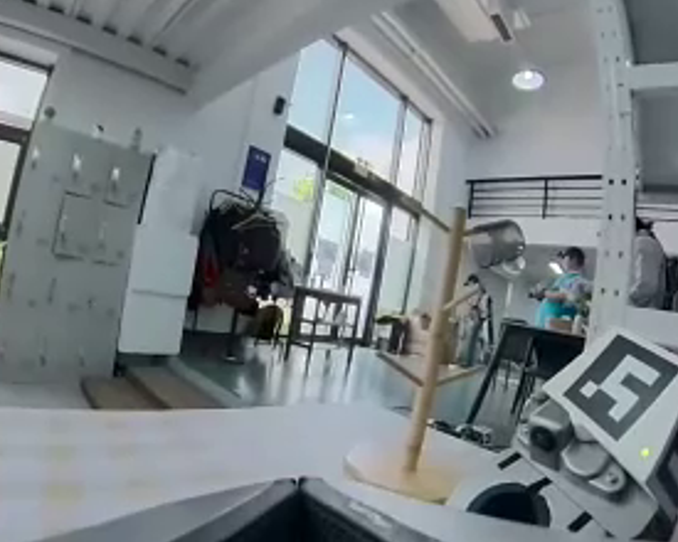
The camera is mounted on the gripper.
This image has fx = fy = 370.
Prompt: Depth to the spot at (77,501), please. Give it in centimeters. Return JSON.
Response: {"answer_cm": 23}

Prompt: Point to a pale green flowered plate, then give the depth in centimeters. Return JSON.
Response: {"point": null, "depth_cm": null}

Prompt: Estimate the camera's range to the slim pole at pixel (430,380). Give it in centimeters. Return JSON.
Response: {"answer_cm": 43}

